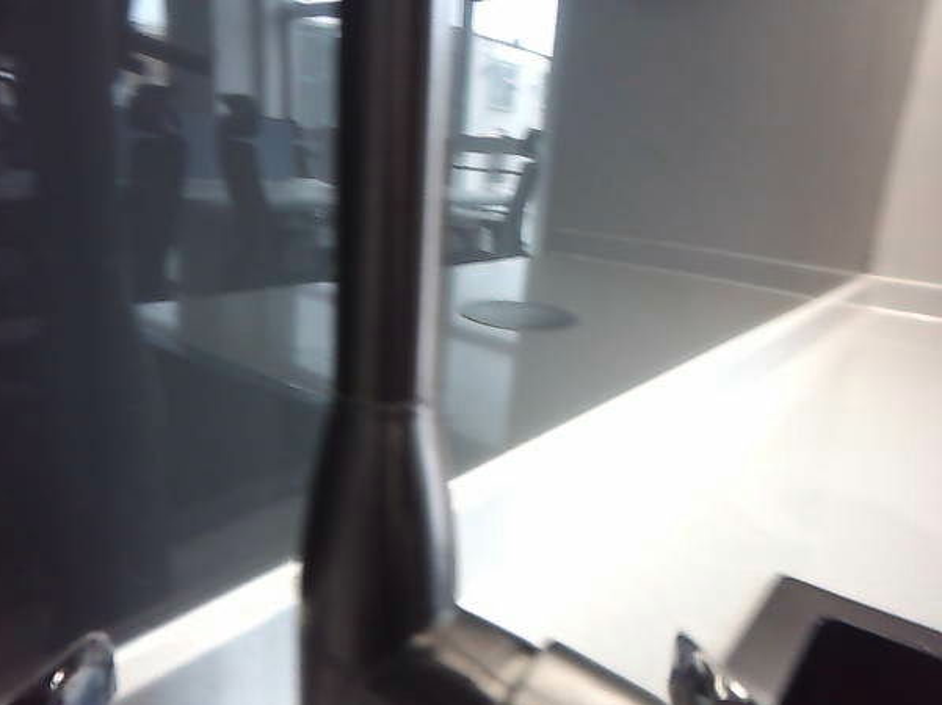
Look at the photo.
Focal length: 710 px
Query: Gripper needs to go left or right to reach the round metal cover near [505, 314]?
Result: right
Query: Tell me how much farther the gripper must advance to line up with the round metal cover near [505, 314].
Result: 26.6 cm
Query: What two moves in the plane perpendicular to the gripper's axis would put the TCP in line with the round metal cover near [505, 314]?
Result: right by 3.3 cm, then down by 6.7 cm
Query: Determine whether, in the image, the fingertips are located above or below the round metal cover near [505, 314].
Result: below
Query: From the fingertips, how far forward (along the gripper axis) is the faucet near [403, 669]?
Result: 4.5 cm
